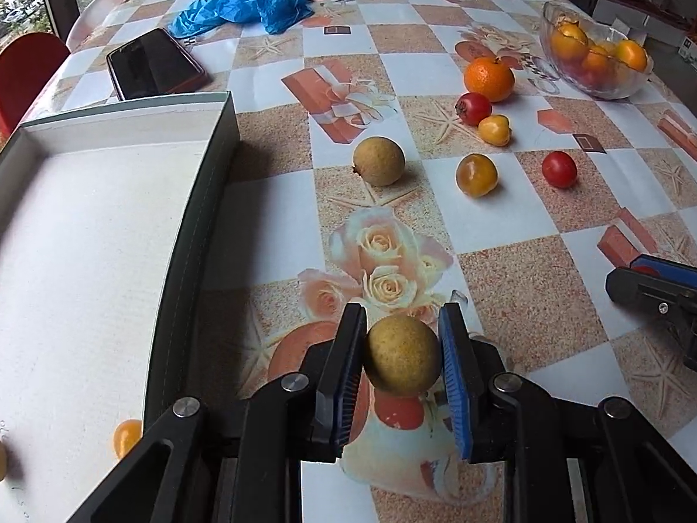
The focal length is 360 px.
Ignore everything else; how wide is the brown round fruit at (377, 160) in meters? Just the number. 0.027
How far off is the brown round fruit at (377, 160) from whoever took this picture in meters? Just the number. 0.181
